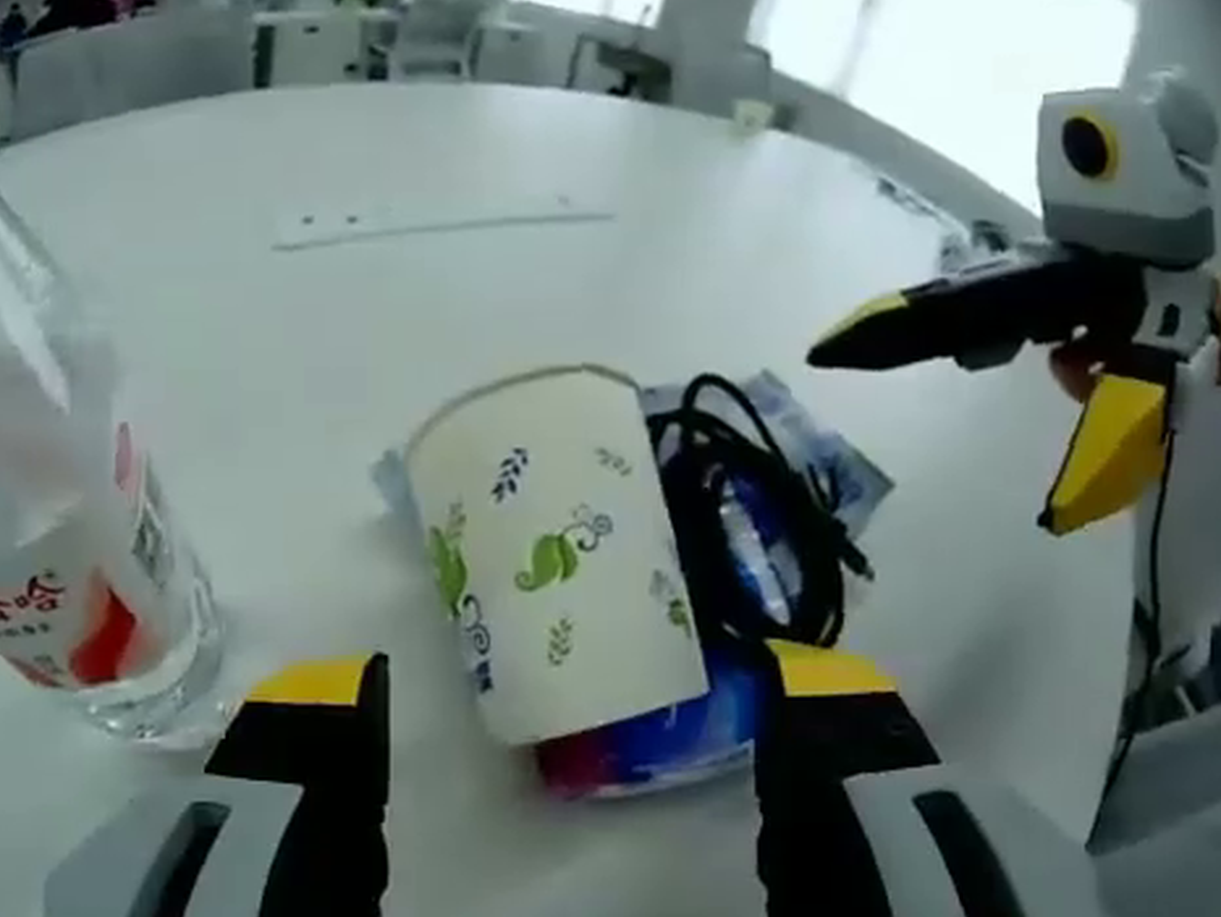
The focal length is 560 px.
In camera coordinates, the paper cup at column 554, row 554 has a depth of 0.11 metres.
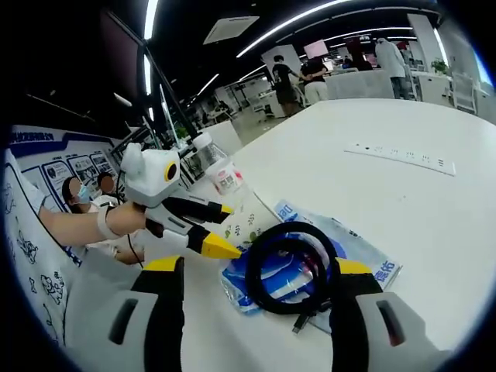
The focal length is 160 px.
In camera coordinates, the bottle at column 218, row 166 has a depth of 0.27 metres.
